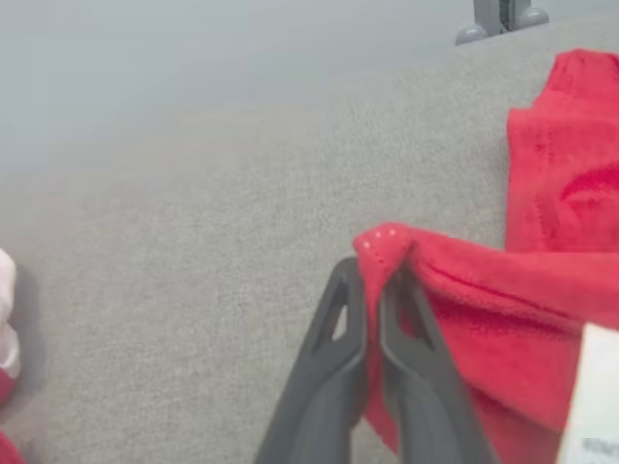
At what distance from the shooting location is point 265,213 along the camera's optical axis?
0.25 m

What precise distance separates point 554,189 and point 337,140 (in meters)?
0.14

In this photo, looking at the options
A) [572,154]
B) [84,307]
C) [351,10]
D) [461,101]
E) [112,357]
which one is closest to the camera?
[572,154]

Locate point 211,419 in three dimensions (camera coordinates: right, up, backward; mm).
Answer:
(-32, -64, -184)

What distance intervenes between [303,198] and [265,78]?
0.42 meters

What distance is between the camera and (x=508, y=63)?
0.954ft

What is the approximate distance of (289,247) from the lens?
0.23 meters

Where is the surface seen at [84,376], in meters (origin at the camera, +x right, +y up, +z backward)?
(-0.087, -0.057, -0.217)

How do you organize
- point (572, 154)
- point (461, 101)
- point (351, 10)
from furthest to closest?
point (351, 10) → point (461, 101) → point (572, 154)

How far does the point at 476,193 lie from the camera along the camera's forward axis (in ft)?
0.71

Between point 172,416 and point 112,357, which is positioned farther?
point 112,357

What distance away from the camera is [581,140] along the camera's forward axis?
0.600 feet

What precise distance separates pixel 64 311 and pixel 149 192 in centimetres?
8.0

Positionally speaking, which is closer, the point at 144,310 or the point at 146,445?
the point at 146,445

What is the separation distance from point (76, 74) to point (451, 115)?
52.1cm

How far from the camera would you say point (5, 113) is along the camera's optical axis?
0.68 metres

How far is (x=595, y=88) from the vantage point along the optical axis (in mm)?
227

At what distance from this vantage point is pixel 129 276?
251 millimetres

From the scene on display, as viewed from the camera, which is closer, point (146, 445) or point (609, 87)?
point (146, 445)

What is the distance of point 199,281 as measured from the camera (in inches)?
9.18

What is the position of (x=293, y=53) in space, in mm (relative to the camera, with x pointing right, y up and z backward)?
(-18, 212, -611)

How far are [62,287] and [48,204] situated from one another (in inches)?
3.53

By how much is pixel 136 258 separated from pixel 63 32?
449 mm
